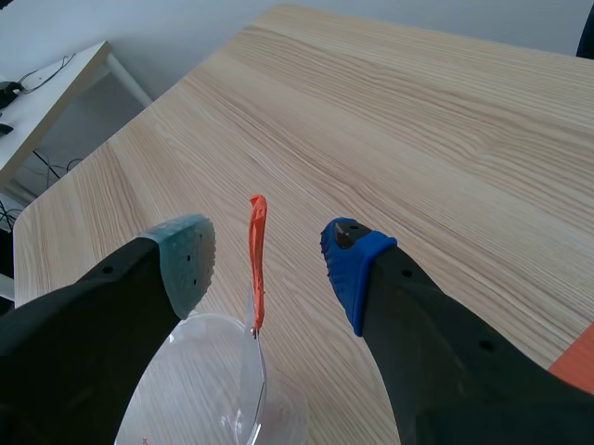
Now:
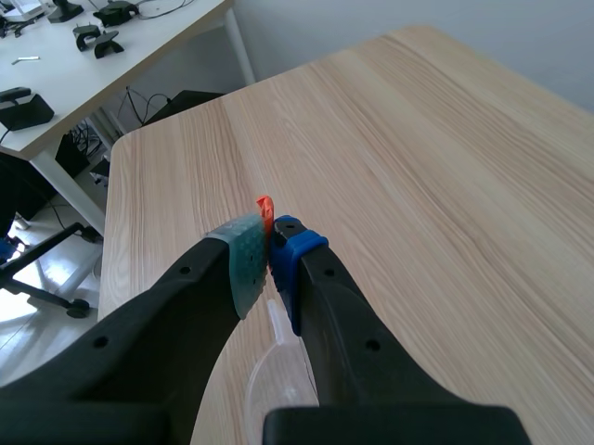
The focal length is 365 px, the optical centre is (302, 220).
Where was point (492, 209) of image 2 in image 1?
[365, 151]
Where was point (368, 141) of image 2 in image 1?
[244, 130]
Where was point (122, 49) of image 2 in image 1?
[11, 128]
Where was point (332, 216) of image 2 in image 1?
[222, 214]
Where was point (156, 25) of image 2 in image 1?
[40, 94]
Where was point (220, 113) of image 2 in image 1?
[109, 155]
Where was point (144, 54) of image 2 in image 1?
[32, 125]
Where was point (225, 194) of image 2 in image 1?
[122, 230]
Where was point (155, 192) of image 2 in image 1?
[58, 254]
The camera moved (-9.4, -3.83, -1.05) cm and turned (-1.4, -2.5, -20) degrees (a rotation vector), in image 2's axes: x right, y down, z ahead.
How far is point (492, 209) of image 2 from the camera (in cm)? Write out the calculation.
In image 1: (365, 151)
Lens distortion: small
Without the rotation = (365, 151) rotated by (1.4, 2.5, 20) degrees = (403, 170)
Shift in x = 403 - 492 = -89 px
Pixels from centre = 403 - 302 = 101 px
Depth = (focal length * move right - pixels from centre * move ahead) / shift = (365 * (-9.4) - 101 * (-1.05)) / (-89) = (-3431 - (-106.05)) / (-89) = -3324.95 / (-89) = 37.4 cm
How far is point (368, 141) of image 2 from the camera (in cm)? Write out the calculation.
In image 1: (244, 130)
Lens distortion: small
Without the rotation = (244, 130) rotated by (1.4, 2.5, 20) degrees = (295, 109)
Shift in x = 295 - 368 = -73 px
Pixels from centre = 295 - 302 = -7 px
Depth = (focal length * move right - pixels from centre * move ahead) / shift = (365 * (-9.4) - (-7) * (-1.05)) / (-73) = (-3431 - 7.35) / (-73) = -3438.35 / (-73) = 47.1 cm
